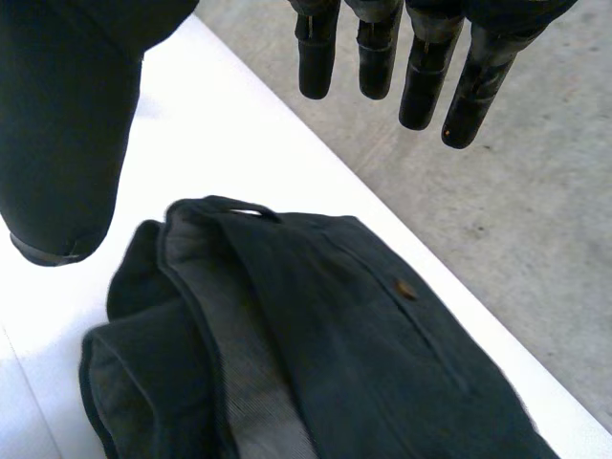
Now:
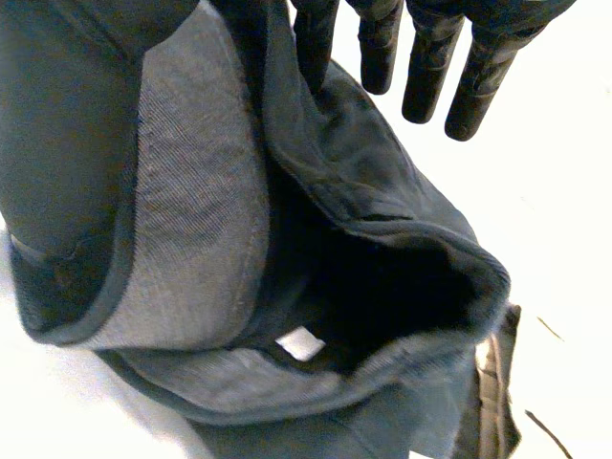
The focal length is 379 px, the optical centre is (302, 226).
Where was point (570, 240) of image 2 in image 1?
out of view
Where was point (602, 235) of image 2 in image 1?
out of view
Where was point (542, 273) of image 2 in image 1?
out of view
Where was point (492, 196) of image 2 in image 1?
[579, 319]
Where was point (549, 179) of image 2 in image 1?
out of view
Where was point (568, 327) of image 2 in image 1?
out of view
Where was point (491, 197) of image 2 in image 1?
[577, 320]
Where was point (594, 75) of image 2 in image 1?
out of view
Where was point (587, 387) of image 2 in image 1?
out of view
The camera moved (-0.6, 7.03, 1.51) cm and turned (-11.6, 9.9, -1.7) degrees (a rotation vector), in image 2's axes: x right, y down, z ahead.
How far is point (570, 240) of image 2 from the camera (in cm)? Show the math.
In image 1: out of view, so can't triangulate
Depth ≈ 52.8 cm
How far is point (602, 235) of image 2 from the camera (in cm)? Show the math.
In image 1: out of view, so can't triangulate
Depth ≈ 51.1 cm
